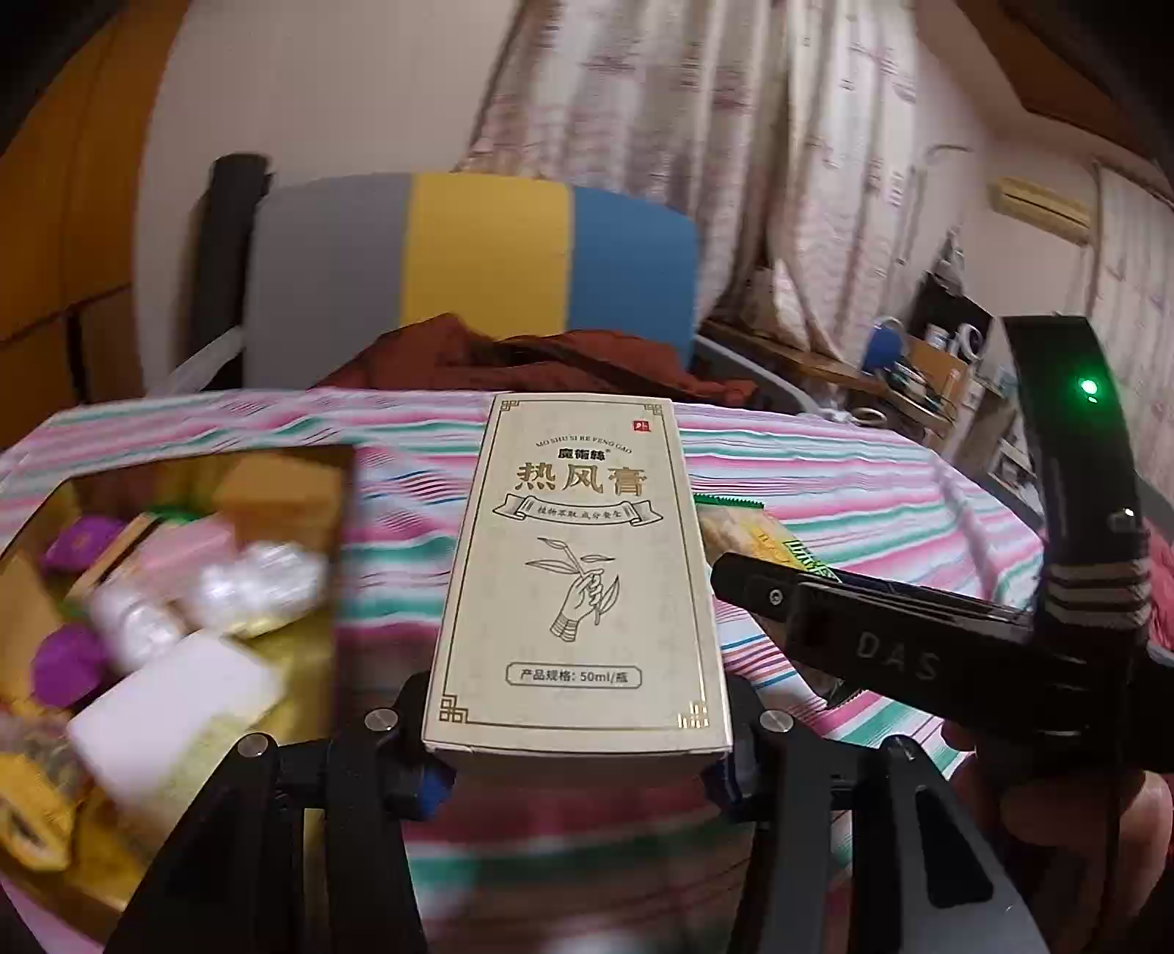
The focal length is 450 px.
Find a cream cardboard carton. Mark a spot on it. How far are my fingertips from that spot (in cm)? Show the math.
Where the fingertips would meet: pixel (575, 630), depth ~ 13.1 cm
Cream cardboard carton: pixel (577, 650), depth ~ 7.3 cm
Ahead = object depth - fingertip depth = 7.3 - 13.1 = -5.8 cm
Right of the fingertips ~ 0.0 cm
Down from the fingertips ~ -1.2 cm
Distance = sqrt(ahead**2 + right**2 + down**2) = sqrt((-5.8)**2 + 0.0**2 + (-1.2)**2) = 5.9 cm
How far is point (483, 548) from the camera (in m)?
0.09
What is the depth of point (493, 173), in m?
0.93
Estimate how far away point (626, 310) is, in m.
1.02
